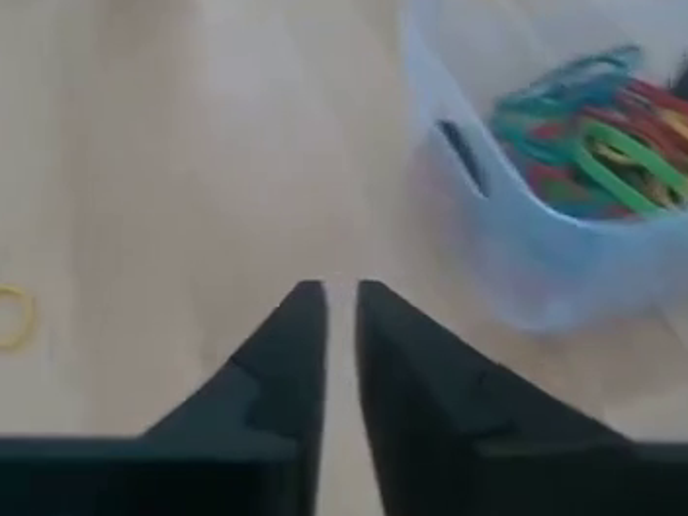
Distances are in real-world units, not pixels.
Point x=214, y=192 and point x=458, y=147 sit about 12.0cm from each other.
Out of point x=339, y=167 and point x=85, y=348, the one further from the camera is point x=339, y=167.
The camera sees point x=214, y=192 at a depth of 30.3cm.
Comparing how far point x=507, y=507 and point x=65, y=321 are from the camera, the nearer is point x=507, y=507.
